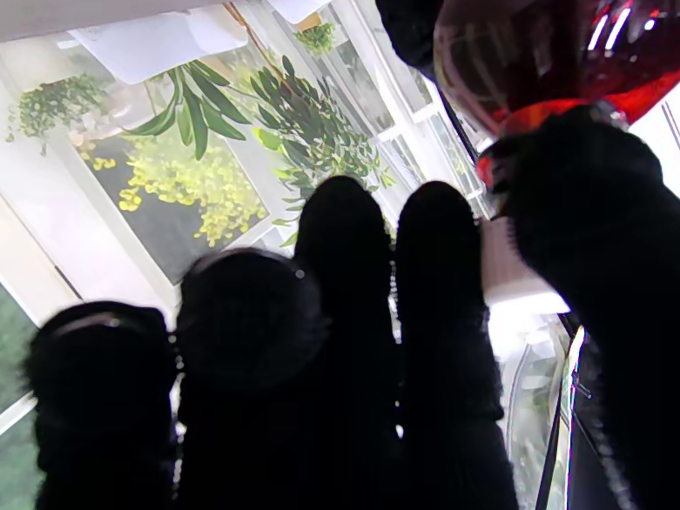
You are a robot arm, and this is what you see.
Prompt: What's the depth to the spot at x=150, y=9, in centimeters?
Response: I'd estimate 56.5 cm.

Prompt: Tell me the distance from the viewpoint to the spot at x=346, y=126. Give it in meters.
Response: Close to 0.908 m.

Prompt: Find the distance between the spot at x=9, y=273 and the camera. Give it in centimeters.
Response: Roughly 39.7 cm from the viewpoint.

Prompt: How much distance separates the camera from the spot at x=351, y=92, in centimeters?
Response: I'd estimate 98.5 cm.

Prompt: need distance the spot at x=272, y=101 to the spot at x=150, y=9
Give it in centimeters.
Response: My estimate is 22.1 cm.

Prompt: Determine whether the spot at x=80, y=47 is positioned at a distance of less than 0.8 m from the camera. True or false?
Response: True.

